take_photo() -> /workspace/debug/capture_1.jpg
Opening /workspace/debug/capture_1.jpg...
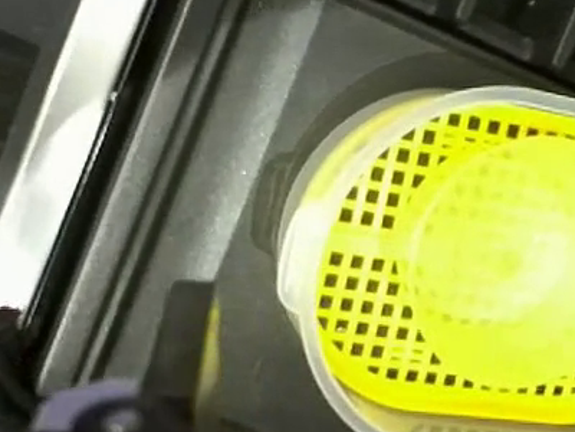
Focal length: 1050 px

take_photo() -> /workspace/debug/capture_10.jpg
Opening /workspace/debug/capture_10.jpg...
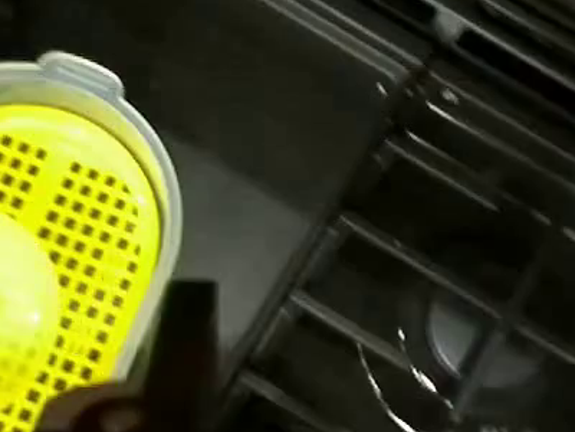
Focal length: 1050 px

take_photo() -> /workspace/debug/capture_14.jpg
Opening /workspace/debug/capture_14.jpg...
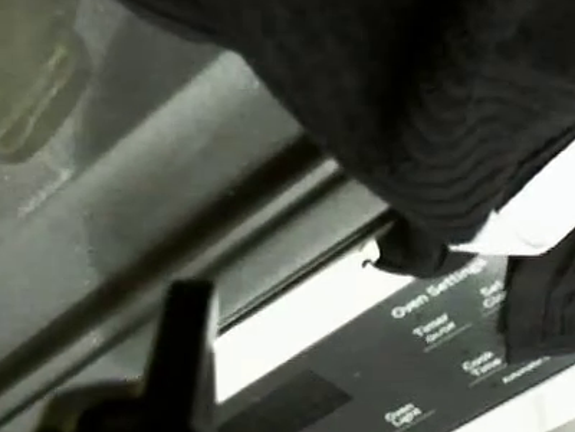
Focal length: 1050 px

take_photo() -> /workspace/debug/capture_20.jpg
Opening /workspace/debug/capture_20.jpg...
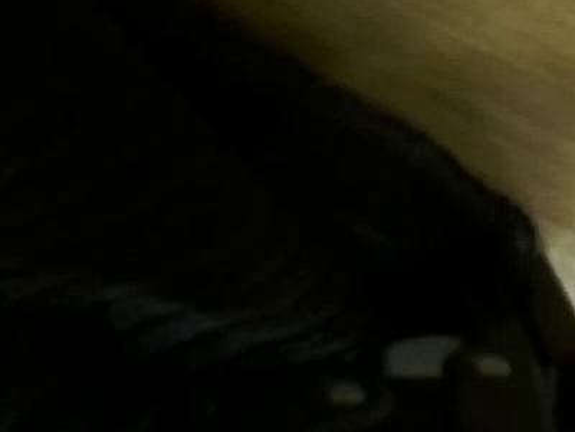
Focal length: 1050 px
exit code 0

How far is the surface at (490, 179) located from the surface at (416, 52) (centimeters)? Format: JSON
{"value_cm": 2.5}
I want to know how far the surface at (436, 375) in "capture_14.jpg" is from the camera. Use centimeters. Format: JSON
{"value_cm": 39.6}
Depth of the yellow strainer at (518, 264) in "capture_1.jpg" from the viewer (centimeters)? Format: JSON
{"value_cm": 52.3}
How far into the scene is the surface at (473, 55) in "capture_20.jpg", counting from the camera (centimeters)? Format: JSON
{"value_cm": 16.2}
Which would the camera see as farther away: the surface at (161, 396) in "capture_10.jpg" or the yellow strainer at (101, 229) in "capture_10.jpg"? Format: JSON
{"value": "yellow strainer at (101, 229) in \"capture_10.jpg\""}
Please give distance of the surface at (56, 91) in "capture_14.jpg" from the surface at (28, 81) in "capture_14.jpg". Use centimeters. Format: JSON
{"value_cm": 0.9}
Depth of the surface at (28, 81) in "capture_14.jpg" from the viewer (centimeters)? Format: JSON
{"value_cm": 30.7}
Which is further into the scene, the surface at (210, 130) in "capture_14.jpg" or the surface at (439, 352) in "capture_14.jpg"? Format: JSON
{"value": "surface at (439, 352) in \"capture_14.jpg\""}
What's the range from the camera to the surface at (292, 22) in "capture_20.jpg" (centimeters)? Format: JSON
{"value_cm": 17.1}
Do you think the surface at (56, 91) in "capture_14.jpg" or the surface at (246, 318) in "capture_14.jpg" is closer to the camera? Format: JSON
{"value": "surface at (56, 91) in \"capture_14.jpg\""}
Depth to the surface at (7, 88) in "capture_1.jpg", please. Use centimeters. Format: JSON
{"value_cm": 48.8}
